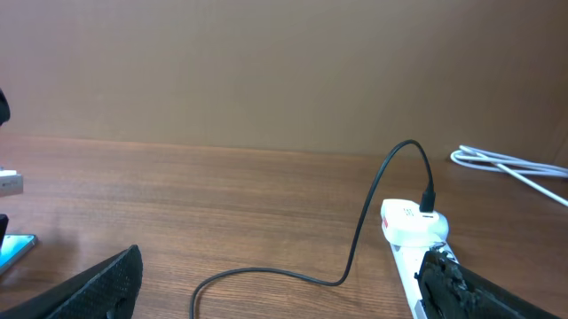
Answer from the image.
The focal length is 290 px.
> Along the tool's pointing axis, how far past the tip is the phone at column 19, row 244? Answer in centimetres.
about 19.8 centimetres
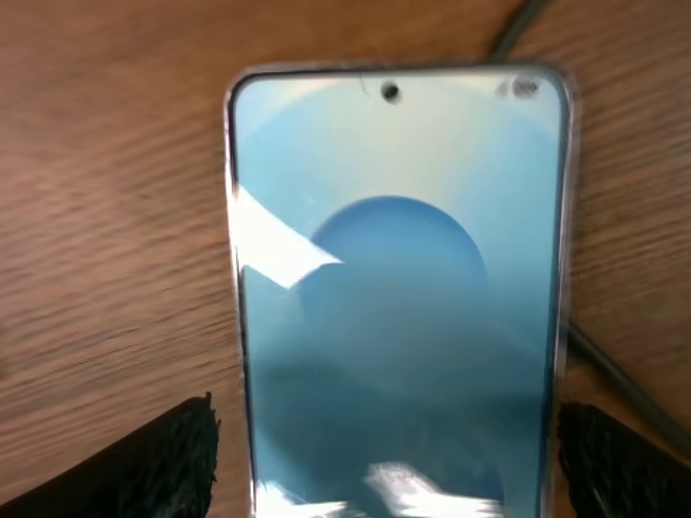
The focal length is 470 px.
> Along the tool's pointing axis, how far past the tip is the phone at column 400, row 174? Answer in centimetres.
about 1.9 centimetres
